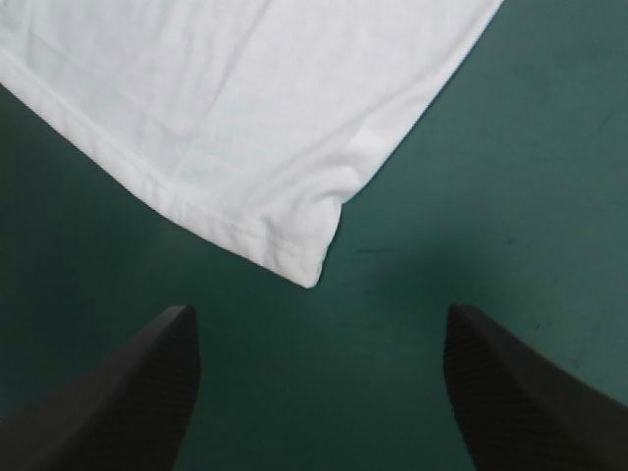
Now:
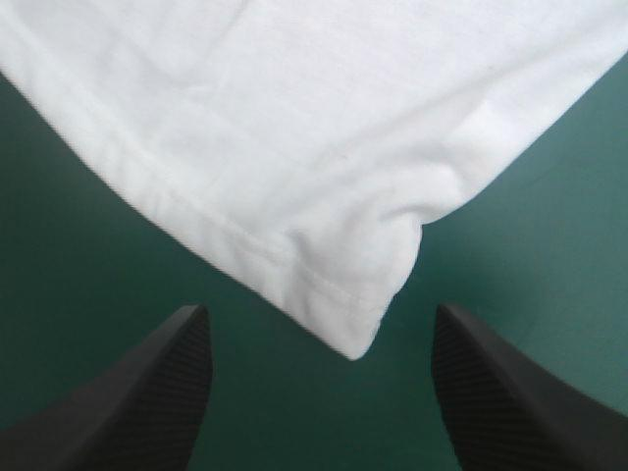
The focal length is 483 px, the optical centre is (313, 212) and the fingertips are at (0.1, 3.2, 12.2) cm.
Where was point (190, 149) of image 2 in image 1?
[197, 177]
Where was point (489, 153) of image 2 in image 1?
[371, 156]
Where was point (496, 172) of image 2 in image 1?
[377, 166]
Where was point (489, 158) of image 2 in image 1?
[371, 159]
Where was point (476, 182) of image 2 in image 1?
[367, 173]
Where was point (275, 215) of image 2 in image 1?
[251, 209]
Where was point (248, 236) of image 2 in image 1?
[236, 224]
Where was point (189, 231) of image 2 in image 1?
[201, 226]
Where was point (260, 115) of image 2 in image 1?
[236, 148]
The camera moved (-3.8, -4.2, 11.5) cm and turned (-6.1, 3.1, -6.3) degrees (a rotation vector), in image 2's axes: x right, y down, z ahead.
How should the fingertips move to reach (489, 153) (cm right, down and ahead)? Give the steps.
Match in image 1: (371, 156)
Lens distortion: small
Without the rotation = (371, 156) rotated by (6.1, -3.1, 6.3) degrees = (354, 109)
Shift in x = 354 - 489 = -135 px
Pixels from centre = 354 - 313 = 41 px
Depth = (focal length · move right - pixels from centre · move ahead) / shift = (483 · (-3.8) - 41 · 11.5) / (-135) = (-1835.4 - 471.5) / (-135) = -2306.9 / (-135) = 17.1 cm
Right of the camera = (x - centre x) · depth / focal length = (489 - 313) · 17.1 / 483 = 6.2 cm
Down from the camera = (y - centre y) · depth / focal length = (153 - 212) · 17.1 / 483 = -2.1 cm
From the fingertips = (right, down, depth) - fingertips = (6.2, -2.1, 17.1) - (0.1, 3.2, 12.2) = (6.1, -5.3, 4.9) cm
Would the fingertips close on that exact spot? no
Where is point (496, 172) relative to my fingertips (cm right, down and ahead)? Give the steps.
Match in image 1: (377, 166)
Lens distortion: small
Without the rotation = (377, 166) rotated by (6.1, -3.1, 6.3) degrees = (359, 120)
Shift in x = 359 - 496 = -137 px
Pixels from centre = 359 - 313 = 46 px
Depth = (focal length · move right - pixels from centre · move ahead) / shift = (483 · (-3.8) - 46 · 11.5) / (-137) = (-1835.4 - 529) / (-137) = -2364.4 / (-137) = 17.3 cm
Right of the camera = (x - centre x) · depth / focal length = (496 - 313) · 17.3 / 483 = 6.6 cm
Down from the camera = (y - centre y) · depth / focal length = (172 - 212) · 17.3 / 483 = -1.4 cm
From the fingertips = (right, down, depth) - fingertips = (6.6, -1.4, 17.3) - (0.1, 3.2, 12.2) = (6.5, -4.6, 5.1) cm
Would the fingertips close on that exact spot? no
